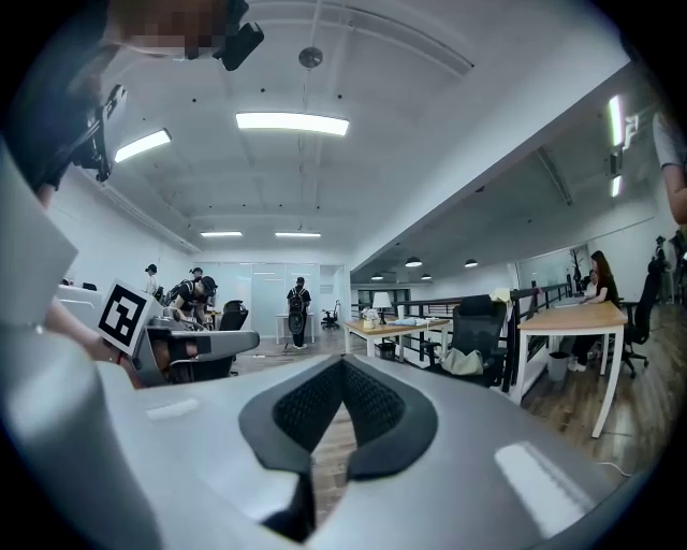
Depth of point (251, 187) minus depth of the bag at (467, 364)?
2.45 meters
Depth of point (257, 134) minus depth of the chair at (472, 332)?
0.90 meters
Depth of point (339, 328) minus depth of point (363, 194)?
1.95 meters
Depth of point (248, 283) minus depth of point (479, 356)?
3.78 meters
Can you tell how far point (230, 283) is from the camera?
4.54 meters
Find the distance between the bag at (467, 364) and the chair at (472, 332).
0.40 meters
Point (363, 194) to point (257, 134), how far?
2.73 meters
I want to know how far point (251, 187) is from point (248, 283).
2.84 meters
